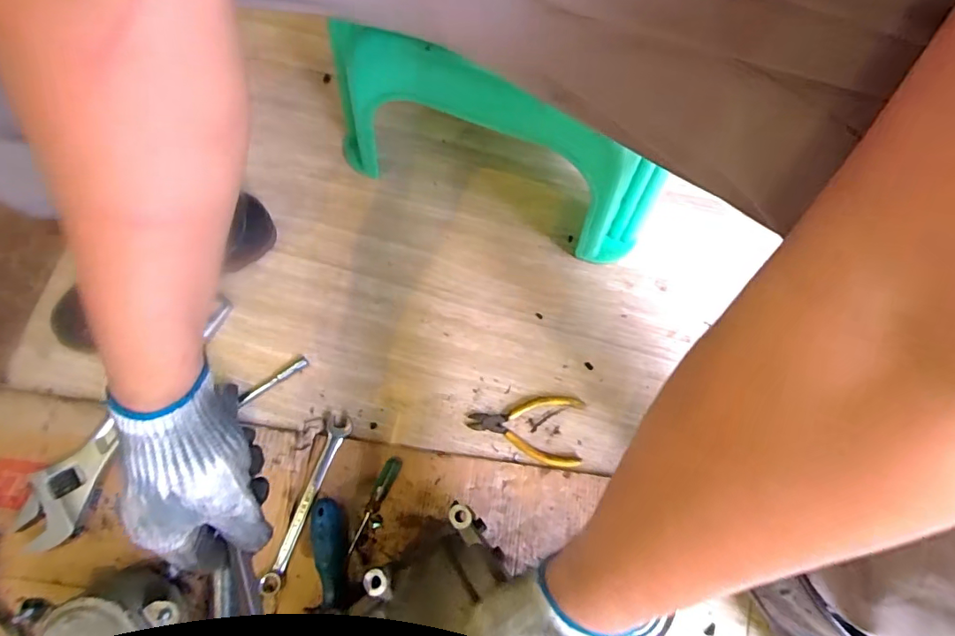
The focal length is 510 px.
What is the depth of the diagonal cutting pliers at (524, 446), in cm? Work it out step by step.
Opposite edges: (467, 415), (581, 463)
Actual span parallel to the image plane ≈ 12.5 cm
Span in the image = sqrt((581 - 467)^2 + (463 - 415)^2) = 124 px
Depth = focal length * actual span / span in the image = 510 * 12.5 / 124 = 51.4 cm
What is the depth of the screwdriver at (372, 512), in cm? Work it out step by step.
Opposite edges: (395, 456), (356, 551)
Actual span parallel to the image plane ≈ 9.8 cm
Span in the image = sqrt((395 - 356)^2 + (551 - 456)^2) = 103 px
Depth = focal length * actual span / span in the image = 510 * 9.8 / 103 = 48.5 cm
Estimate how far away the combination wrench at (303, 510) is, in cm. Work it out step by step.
Opposite edges: (342, 415), (269, 594)
Actual span parallel to the image plane ≈ 18.4 cm
Span in the image = sqrt((342 - 269)^2 + (594 - 415)^2) = 193 px
Depth = focal length * actual span / span in the image = 510 * 18.4 / 193 = 48.6 cm
